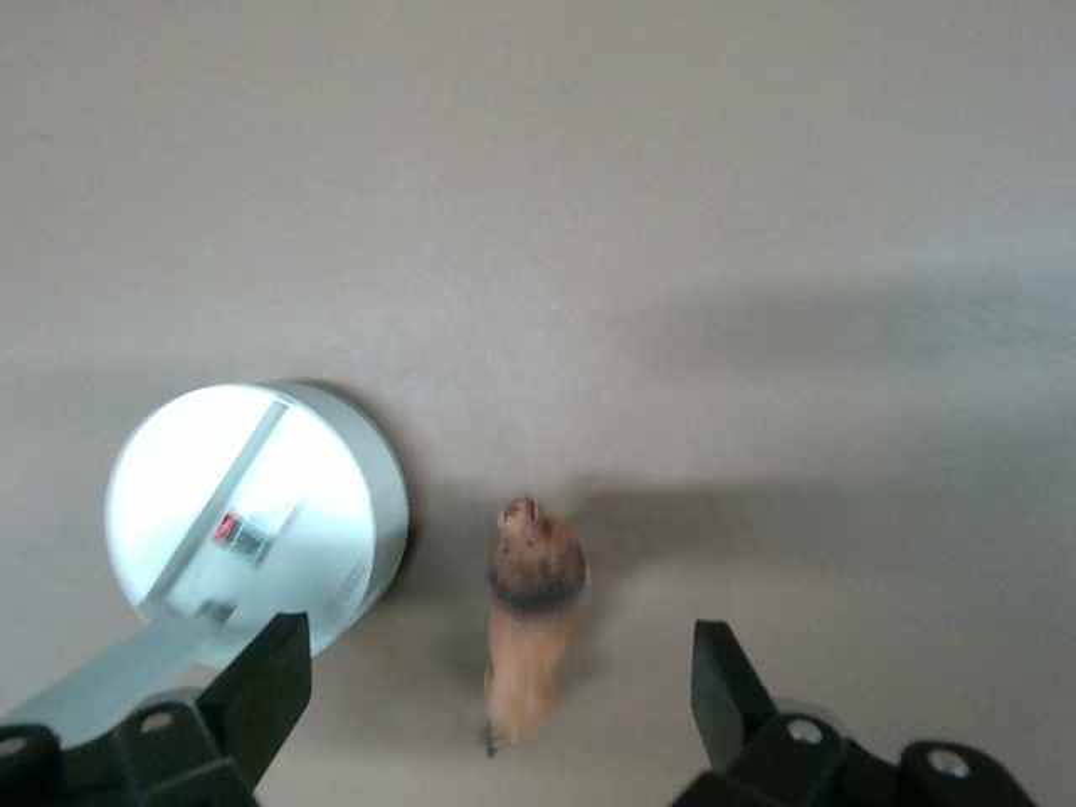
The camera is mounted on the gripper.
After turning the printed photo 180 degrees, which side of the white disc is the lion statue on, right or left?
A) left B) right
Answer: A
Does moving the lion statue leftward, as the camera sees it, eat into the gap between it and the white disc?
A) no B) yes
Answer: B
